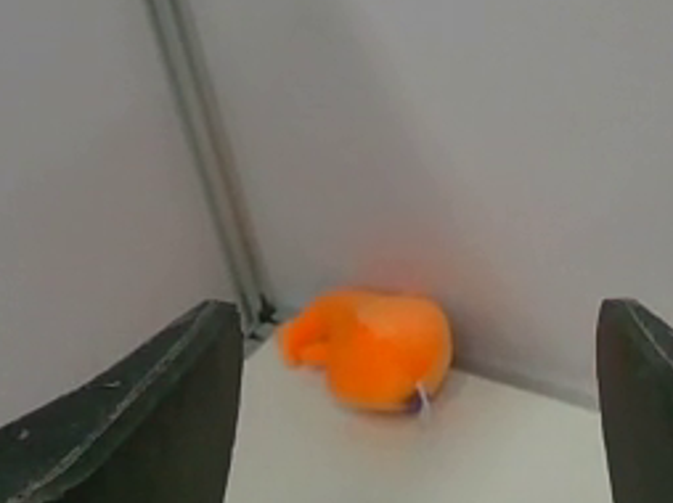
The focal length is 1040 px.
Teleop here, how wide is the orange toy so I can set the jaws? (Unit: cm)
10.4 centimeters

